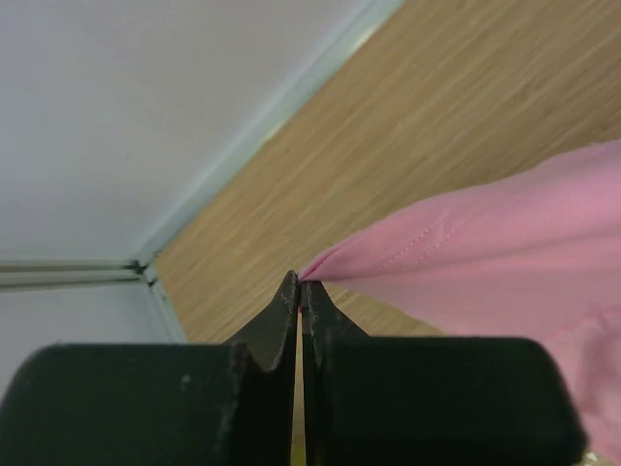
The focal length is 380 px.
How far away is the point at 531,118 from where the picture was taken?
1.096ft

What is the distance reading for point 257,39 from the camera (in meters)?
0.39

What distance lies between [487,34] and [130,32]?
322mm

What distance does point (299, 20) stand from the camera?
40.0 centimetres

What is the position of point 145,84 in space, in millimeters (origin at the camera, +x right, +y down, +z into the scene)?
(-161, -145, 366)

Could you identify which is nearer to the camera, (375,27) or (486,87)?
(486,87)

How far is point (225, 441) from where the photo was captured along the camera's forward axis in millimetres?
30

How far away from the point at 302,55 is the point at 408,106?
14.4cm

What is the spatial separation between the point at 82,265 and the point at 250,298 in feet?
0.85

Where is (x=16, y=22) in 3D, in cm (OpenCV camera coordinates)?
(-21.2, -15.3, 27.2)

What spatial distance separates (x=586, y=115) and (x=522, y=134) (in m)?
0.05

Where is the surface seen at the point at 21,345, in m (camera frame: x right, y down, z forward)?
(-0.336, 0.127, 0.436)

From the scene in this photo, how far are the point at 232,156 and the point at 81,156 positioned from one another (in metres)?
0.18

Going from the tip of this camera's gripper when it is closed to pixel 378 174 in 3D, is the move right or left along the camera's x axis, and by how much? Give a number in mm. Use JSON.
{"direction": "right", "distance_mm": 74}

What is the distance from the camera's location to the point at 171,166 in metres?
0.48

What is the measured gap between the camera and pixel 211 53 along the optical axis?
1.237 ft

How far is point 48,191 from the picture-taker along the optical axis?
0.41 metres

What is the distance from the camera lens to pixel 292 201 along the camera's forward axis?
1.478 feet

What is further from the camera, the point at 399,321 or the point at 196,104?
the point at 196,104

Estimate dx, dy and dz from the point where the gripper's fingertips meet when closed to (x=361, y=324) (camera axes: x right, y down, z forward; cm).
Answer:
(5.6, 7.6, 25.1)

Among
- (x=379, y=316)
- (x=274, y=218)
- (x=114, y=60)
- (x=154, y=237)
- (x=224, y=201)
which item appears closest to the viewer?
(x=114, y=60)

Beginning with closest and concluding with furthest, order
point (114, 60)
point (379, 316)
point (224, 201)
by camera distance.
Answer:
point (114, 60) < point (379, 316) < point (224, 201)

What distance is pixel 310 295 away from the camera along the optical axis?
119 mm

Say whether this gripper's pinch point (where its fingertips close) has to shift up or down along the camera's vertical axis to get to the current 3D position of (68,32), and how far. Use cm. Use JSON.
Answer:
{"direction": "up", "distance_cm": 17.6}

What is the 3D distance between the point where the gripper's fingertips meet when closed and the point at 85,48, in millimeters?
297

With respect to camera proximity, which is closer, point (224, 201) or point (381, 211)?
point (381, 211)

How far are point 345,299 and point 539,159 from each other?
22.6cm
